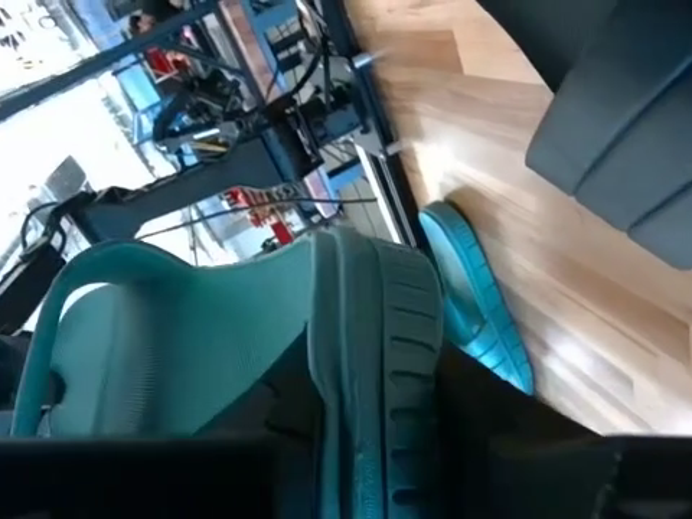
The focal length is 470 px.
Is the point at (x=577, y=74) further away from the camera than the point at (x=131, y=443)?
yes
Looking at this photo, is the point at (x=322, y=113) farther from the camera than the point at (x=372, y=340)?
yes
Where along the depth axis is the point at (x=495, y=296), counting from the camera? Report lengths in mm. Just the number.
496
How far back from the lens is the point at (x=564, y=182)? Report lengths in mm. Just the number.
190
